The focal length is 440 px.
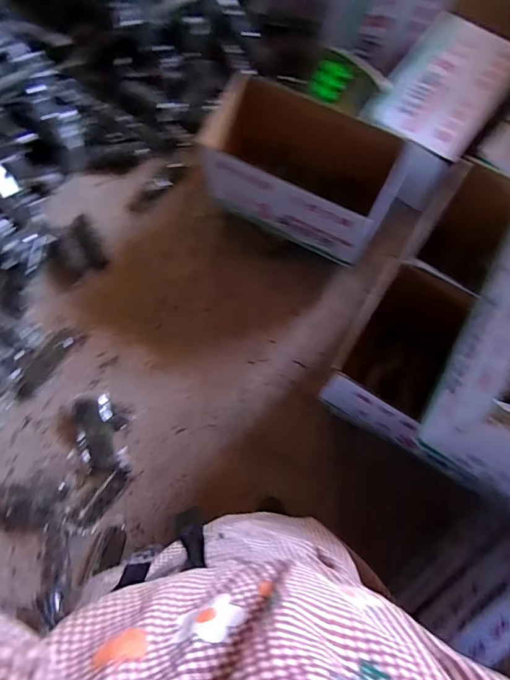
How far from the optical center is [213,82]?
1.64 metres

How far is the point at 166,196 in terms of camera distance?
1.59 metres

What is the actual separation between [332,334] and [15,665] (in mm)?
1321

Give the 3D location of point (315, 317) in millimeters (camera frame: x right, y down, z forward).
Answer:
(198, -74, 1453)

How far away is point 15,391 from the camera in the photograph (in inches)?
52.91

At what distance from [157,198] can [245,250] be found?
0.38m

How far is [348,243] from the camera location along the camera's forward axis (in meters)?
1.37

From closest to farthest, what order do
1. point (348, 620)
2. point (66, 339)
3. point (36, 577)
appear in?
point (348, 620), point (36, 577), point (66, 339)

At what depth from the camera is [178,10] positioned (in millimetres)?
1518

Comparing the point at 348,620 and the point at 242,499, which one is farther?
the point at 242,499

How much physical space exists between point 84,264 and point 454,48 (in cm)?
142.4

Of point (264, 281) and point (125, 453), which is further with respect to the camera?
point (264, 281)

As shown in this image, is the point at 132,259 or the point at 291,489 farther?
the point at 132,259

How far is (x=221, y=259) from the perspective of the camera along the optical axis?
154.3 centimetres

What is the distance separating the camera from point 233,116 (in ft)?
4.54

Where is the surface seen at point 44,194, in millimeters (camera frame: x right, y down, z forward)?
(-745, -517, 1570)

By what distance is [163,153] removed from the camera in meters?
1.61

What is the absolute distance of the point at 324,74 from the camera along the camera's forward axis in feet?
4.23

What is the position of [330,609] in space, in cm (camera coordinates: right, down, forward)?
(4.6, 16.4, 27.1)

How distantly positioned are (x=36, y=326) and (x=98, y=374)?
262 mm

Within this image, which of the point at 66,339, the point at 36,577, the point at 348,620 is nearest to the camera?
the point at 348,620

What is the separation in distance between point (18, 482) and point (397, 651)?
4.374ft

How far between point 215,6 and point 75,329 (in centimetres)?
121.2
